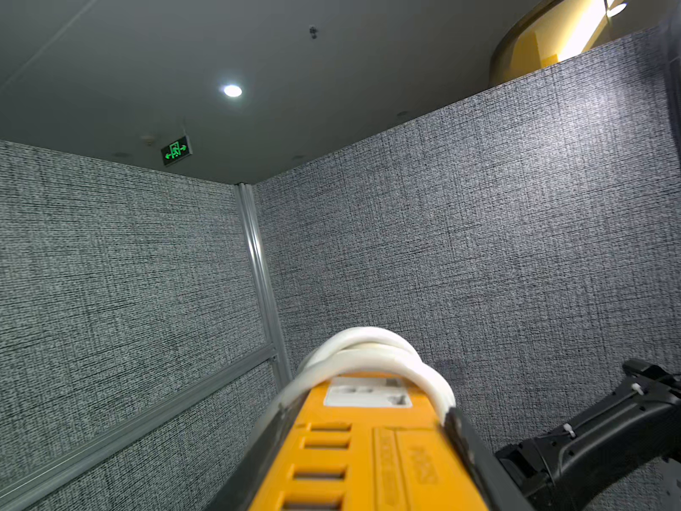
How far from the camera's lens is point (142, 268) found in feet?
2.038

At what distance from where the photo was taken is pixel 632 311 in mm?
538

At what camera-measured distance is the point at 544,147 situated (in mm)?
585

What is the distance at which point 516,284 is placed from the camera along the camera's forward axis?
62.1 centimetres

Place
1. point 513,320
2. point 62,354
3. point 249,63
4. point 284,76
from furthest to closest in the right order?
1. point 284,76
2. point 249,63
3. point 513,320
4. point 62,354

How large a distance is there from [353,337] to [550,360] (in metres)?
0.697

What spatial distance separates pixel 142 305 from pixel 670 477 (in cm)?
84.7

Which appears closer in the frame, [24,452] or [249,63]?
[24,452]

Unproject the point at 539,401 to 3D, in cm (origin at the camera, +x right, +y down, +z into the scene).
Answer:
(45.6, 31.3, 61.3)

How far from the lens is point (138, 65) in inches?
73.44

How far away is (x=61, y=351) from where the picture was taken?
19.22 inches

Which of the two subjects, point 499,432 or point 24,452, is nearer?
point 24,452

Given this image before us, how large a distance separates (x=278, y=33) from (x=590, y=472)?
2.283 m

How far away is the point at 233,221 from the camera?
0.862 meters

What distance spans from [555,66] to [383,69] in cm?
209.5

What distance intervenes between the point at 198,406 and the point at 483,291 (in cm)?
69.7

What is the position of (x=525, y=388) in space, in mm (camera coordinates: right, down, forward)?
(429, 290, 624)

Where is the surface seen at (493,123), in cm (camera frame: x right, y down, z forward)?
(34.7, -27.6, 62.1)

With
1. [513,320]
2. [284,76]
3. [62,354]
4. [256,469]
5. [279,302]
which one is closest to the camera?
[256,469]

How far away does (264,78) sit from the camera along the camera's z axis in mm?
2182

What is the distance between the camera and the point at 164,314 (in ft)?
2.087

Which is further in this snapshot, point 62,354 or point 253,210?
point 253,210

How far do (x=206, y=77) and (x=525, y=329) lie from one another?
2352 mm
